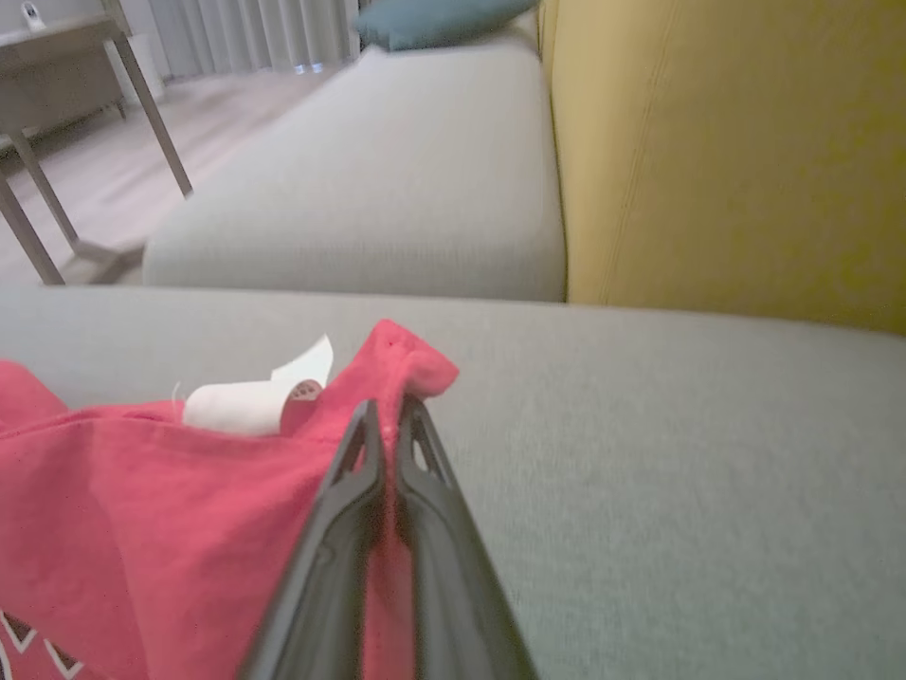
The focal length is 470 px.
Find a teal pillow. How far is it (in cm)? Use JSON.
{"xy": [403, 22], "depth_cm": 134.3}
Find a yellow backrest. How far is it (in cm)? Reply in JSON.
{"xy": [773, 119], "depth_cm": 32.0}
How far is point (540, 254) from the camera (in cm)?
53.7
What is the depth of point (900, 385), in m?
0.284
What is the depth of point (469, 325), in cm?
35.6
